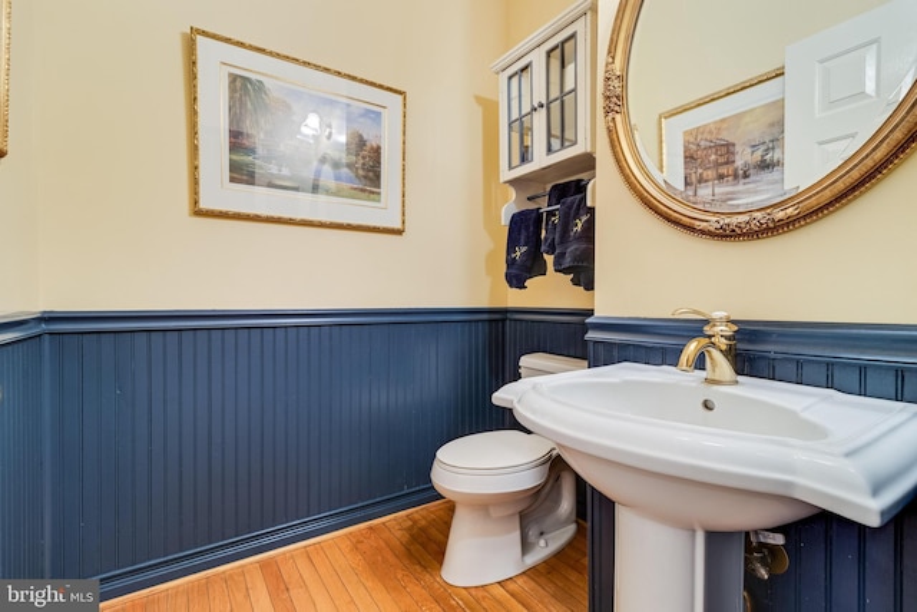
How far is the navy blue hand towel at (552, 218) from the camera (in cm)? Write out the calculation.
Opposite edges: (582, 179), (544, 253)
Real span ~ 31.9 cm
Apparent span = sqrt((582 - 544)**2 + (253 - 179)**2) = 83 px
Focal length ~ 420 px
Distance from the camera = focal length * real span / apparent span = 420 * 31.9 / 83 = 161.4 cm
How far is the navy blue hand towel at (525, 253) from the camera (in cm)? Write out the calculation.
Opposite edges: (525, 209), (525, 288)
Real span ~ 33.2 cm
Apparent span = 288 - 209 = 79 px
Distance from the camera = focal length * real span / apparent span = 420 * 33.2 / 79 = 176.5 cm
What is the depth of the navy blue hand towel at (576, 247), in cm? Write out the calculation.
Opposite edges: (583, 192), (583, 289)
Real span ~ 33.5 cm
Apparent span = 289 - 192 = 97 px
Distance from the camera = focal length * real span / apparent span = 420 * 33.5 / 97 = 145.1 cm
